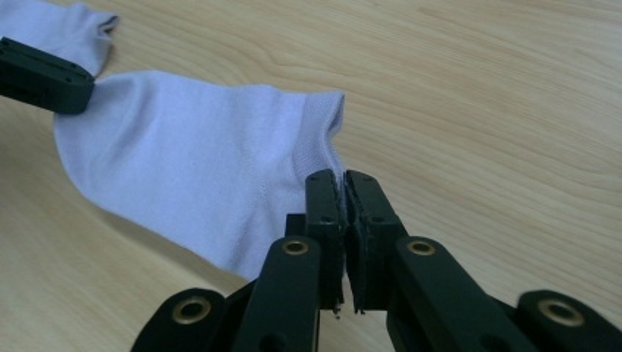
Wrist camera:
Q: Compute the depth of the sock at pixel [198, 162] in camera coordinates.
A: 6.1 inches
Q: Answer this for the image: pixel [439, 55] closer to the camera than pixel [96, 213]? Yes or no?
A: No
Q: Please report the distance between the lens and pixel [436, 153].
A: 7.6 inches
